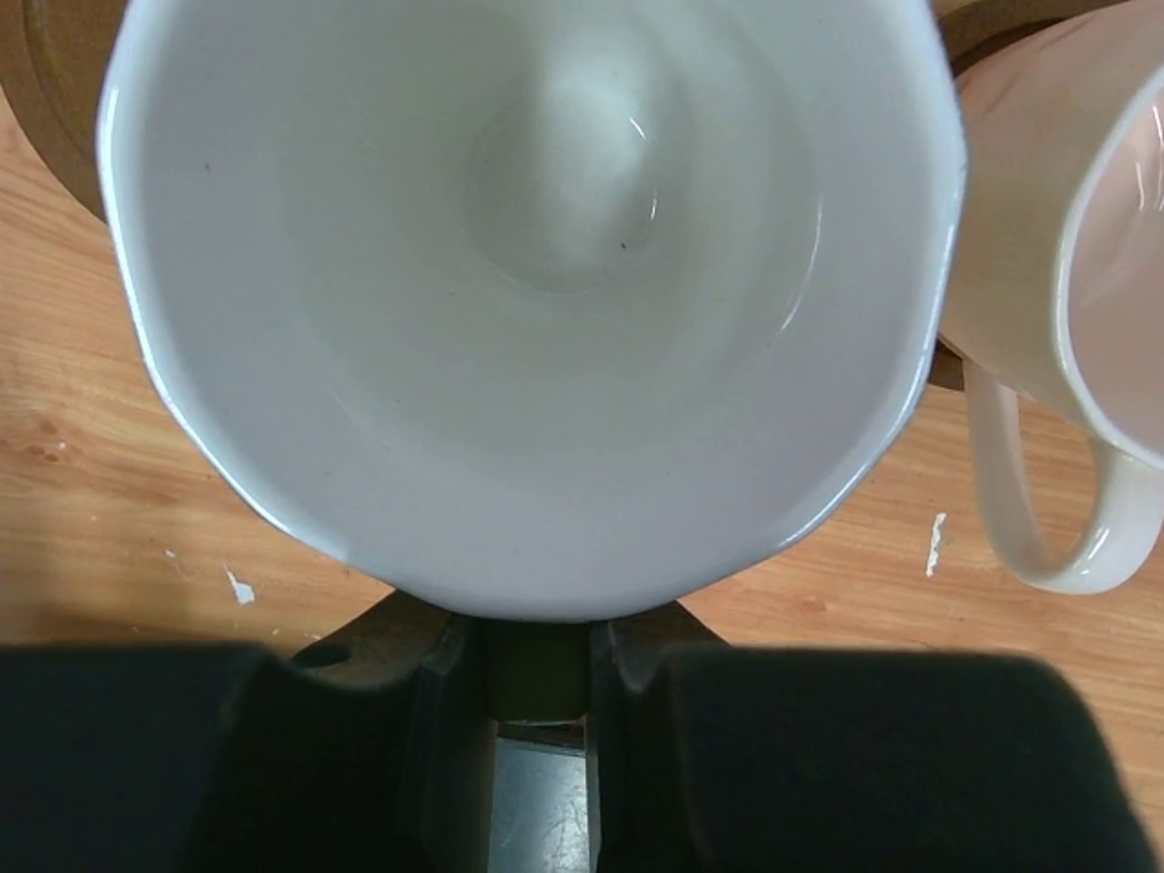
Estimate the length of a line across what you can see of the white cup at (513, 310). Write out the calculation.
Actual size ≈ 8.2 cm
Endpoints: (133, 310), (937, 310)
Size in pixels = 937 - 133 = 804 px
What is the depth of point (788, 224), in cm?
9.1
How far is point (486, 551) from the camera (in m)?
0.084
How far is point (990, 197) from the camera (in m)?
0.138
